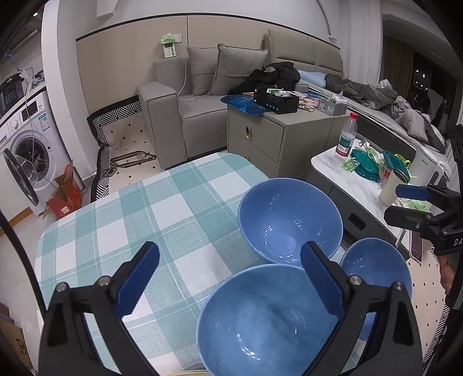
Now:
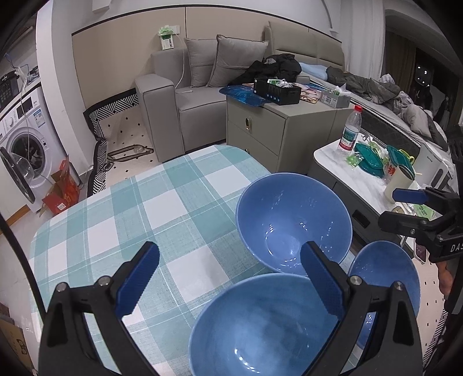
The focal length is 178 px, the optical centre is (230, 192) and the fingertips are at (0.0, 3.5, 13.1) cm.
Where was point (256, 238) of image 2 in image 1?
[257, 236]
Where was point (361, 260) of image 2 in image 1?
[352, 255]
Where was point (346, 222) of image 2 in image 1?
[338, 223]
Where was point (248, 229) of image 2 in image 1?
[250, 228]
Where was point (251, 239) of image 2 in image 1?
[253, 237]
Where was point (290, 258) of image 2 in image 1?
[287, 254]
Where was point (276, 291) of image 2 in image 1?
[273, 281]
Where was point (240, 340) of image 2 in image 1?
[243, 329]
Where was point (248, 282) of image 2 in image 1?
[248, 271]
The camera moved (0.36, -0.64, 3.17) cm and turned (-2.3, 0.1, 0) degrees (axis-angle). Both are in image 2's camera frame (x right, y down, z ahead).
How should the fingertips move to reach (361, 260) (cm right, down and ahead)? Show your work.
In image 1: (352, 255)
Lens distortion: too large to triangulate
Estimated depth ≈ 18.1 cm
Right of the camera ≈ 17.9 cm
Down from the camera ≈ 9.4 cm
Offset = (right, down, depth) − fingertips = (17.9, 9.4, 18.1) − (0.0, 3.5, 13.1) = (17.9, 5.9, 5.0) cm
Between the fingers? no
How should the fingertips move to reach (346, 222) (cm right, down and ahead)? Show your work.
In image 1: (338, 223)
Lens distortion: too large to triangulate
Estimated depth ≈ 21.3 cm
Right of the camera ≈ 16.7 cm
Down from the camera ≈ 4.4 cm
Offset = (right, down, depth) − fingertips = (16.7, 4.4, 21.3) − (0.0, 3.5, 13.1) = (16.7, 0.9, 8.2) cm
Between the fingers? no
